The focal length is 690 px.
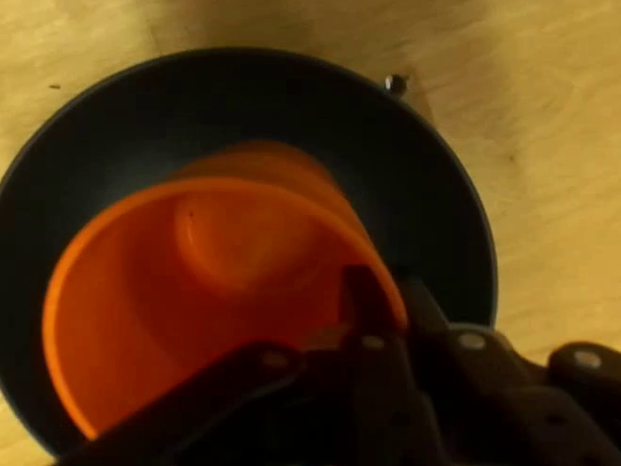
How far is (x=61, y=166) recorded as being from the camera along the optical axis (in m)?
0.217

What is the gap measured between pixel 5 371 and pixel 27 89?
0.109m

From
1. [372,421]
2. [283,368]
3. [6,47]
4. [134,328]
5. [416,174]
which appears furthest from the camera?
[6,47]

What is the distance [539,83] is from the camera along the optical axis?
282 millimetres

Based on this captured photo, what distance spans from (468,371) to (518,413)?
0.020 m

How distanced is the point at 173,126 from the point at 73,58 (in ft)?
0.236

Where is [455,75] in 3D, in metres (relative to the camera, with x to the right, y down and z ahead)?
(0.057, -0.062, 0.278)

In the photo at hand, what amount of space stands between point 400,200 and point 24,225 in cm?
12.4

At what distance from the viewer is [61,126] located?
0.208m

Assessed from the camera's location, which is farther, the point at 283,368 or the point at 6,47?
the point at 6,47

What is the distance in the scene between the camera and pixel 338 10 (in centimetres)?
26.5

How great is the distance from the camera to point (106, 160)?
22.1 centimetres

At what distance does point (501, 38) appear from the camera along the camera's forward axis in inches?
10.82

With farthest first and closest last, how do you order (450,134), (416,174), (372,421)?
(450,134) > (416,174) > (372,421)

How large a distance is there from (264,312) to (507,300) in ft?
0.432

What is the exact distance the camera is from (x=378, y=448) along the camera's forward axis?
9.2cm

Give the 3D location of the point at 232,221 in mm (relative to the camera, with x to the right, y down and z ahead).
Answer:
(-26, -4, 227)

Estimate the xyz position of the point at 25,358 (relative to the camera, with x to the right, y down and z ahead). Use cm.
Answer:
(-10.0, 4.4, 23.5)

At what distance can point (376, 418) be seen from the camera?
9.8 centimetres

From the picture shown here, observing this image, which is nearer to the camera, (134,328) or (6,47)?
(134,328)

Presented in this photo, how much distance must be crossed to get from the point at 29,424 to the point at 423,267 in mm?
146

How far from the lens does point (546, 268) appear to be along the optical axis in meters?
0.308

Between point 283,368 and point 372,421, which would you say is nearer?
point 372,421
